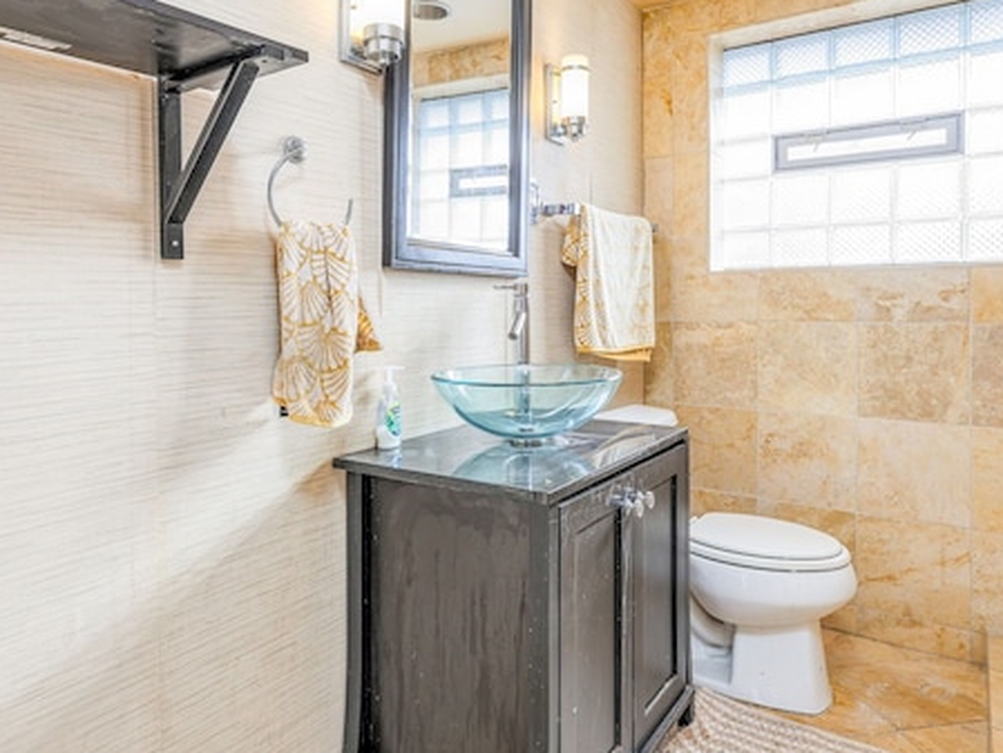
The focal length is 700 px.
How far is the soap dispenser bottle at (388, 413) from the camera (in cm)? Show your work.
Edge pixels: (388, 365), (388, 451)
Real span ≈ 18.3 cm
Span in pixels = 451 - 365 = 86 px
Depth = focal length * real span / span in pixels = 700 * 18.3 / 86 = 149.0 cm
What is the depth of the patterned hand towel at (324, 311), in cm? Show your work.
Edge pixels: (327, 223), (324, 427)
Real span ≈ 37.3 cm
Span in pixels = sqrt((327 - 324)^2 + (427 - 223)^2) = 204 px
Depth = focal length * real span / span in pixels = 700 * 37.3 / 204 = 128.0 cm
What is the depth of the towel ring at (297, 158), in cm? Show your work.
Edge pixels: (284, 137), (283, 224)
Real span ≈ 16.6 cm
Span in pixels = sqrt((284 - 283)^2 + (224 - 137)^2) = 87 px
Depth = focal length * real span / span in pixels = 700 * 16.6 / 87 = 133.6 cm
